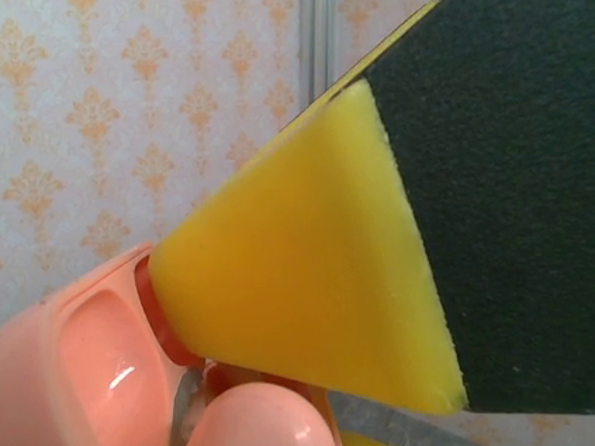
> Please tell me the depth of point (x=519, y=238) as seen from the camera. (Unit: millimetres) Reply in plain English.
The distance from the camera to point (x=519, y=238) is 51 millimetres.
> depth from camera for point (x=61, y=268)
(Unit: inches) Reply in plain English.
Point (x=61, y=268) appears at a camera distance of 21.0 inches.
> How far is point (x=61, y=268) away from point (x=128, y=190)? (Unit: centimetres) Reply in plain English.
In the real scene, point (x=61, y=268) and point (x=128, y=190) are separated by 11.0 centimetres, point to point.
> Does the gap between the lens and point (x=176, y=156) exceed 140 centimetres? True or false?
false
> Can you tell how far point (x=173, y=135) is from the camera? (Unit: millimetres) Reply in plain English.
Point (x=173, y=135) lies at roughly 624 millimetres from the camera.
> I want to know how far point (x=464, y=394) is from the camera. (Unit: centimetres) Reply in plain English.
In camera coordinates, point (x=464, y=394) has a depth of 5.5 centimetres.
